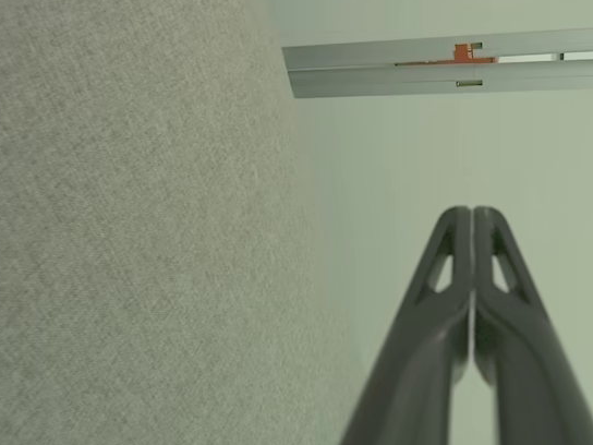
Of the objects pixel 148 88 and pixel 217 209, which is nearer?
pixel 148 88

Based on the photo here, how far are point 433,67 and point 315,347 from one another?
1.361 ft

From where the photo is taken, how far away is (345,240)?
85.8cm

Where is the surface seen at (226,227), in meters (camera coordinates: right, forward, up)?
(-0.035, 0.301, -0.002)

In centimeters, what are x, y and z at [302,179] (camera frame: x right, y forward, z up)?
(0.5, 41.4, 3.3)

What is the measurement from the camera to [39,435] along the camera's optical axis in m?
0.199

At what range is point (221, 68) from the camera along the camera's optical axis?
30.1 centimetres

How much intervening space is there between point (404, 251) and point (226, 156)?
0.575m

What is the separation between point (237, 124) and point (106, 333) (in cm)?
13.6

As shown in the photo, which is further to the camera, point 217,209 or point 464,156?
point 464,156

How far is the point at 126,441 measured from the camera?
9.18 inches

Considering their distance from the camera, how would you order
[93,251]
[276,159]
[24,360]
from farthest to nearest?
[276,159] > [93,251] > [24,360]

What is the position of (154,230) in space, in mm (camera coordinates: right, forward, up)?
(-57, 249, -3)

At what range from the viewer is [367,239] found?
0.844m

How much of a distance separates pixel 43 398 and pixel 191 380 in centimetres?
8.0

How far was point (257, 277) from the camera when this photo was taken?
0.336 m

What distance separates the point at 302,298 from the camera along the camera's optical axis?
0.402 meters

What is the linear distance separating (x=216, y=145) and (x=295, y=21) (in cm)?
44.8

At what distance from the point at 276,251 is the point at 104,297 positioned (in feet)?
0.488

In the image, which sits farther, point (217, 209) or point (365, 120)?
point (365, 120)

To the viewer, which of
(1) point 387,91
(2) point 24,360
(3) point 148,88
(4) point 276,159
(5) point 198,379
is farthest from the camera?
(1) point 387,91

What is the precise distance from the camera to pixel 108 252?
0.226 meters

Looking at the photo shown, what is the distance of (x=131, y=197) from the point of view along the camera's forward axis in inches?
9.30
